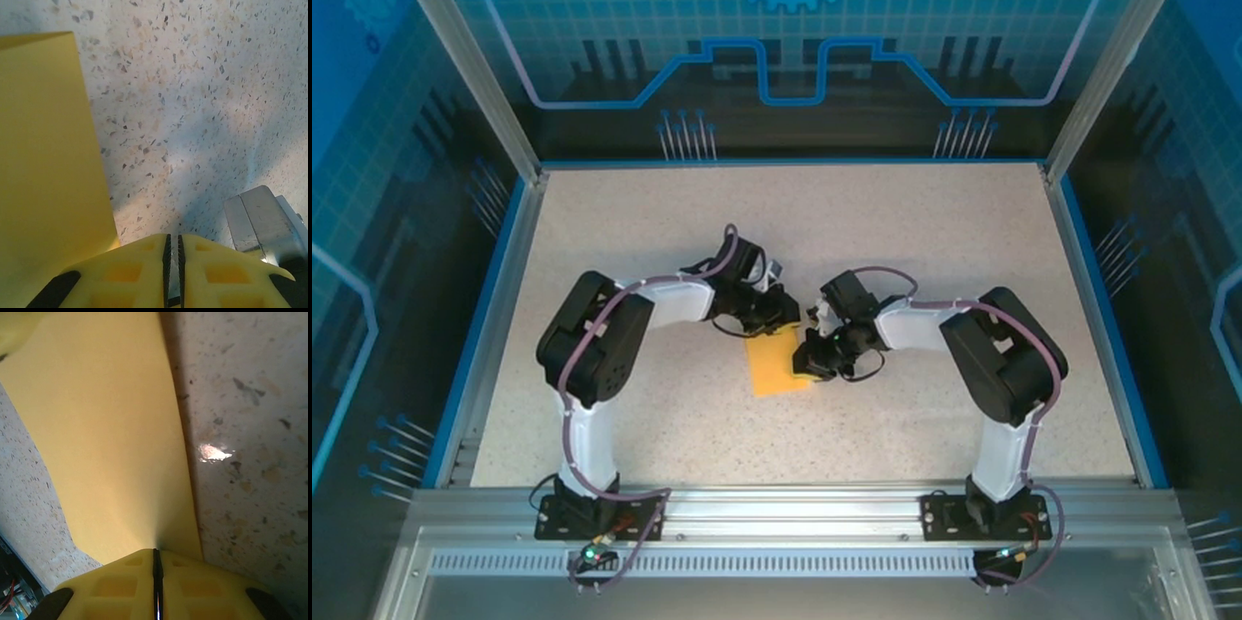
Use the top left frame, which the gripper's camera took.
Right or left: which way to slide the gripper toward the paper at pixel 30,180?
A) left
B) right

A) left

